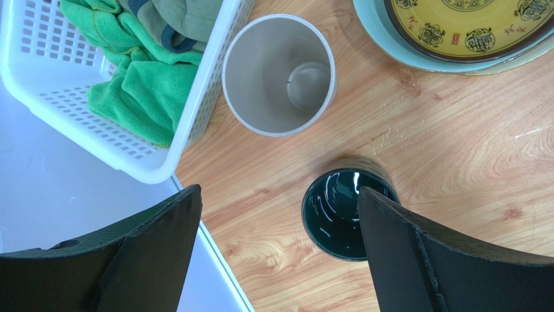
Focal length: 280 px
Is the tool tip left of the dark green mug?
A: No B: Yes
Answer: B
Compared with the jaws, is the white lattice basket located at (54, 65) on the left or the right?
A: right B: left
Answer: B
you're the gripper. is the yellow-patterned plate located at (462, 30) less than 400 millimeters from your fingertips?
A: Yes B: No
Answer: A
